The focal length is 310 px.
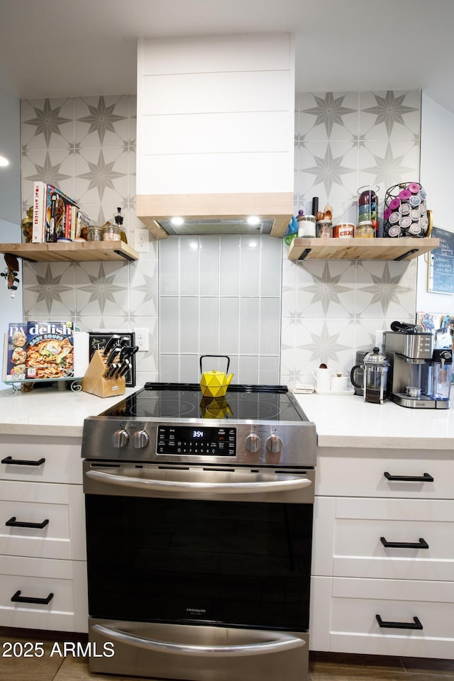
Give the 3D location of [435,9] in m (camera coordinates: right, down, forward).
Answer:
(0.79, -1.26, 1.16)

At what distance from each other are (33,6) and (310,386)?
1.96 m

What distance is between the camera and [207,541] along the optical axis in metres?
1.04

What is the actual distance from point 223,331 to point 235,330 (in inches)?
2.6

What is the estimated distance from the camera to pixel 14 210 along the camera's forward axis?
1.71 m

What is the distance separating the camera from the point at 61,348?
153cm

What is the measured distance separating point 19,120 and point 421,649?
3.01 m

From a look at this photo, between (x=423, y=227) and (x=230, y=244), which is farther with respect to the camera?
(x=230, y=244)

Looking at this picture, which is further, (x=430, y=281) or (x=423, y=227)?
(x=430, y=281)

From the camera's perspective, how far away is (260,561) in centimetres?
103

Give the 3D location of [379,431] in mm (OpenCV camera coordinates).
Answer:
(518, 310, 1038)

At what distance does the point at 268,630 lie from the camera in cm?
103

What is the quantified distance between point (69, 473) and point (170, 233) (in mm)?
1213

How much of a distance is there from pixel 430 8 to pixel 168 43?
1021 millimetres

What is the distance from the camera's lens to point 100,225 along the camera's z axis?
1688mm

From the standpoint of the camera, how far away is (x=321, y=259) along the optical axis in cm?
162

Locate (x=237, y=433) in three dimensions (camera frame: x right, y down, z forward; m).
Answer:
(0.04, 0.30, 1.00)

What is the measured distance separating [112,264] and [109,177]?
1.55 ft

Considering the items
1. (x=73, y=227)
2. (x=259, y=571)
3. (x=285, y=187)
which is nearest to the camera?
(x=259, y=571)

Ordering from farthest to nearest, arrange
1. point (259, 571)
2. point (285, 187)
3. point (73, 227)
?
point (73, 227)
point (285, 187)
point (259, 571)

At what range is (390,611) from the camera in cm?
107

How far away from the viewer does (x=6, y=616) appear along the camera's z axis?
115cm

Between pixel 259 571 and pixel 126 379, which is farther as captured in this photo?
pixel 126 379
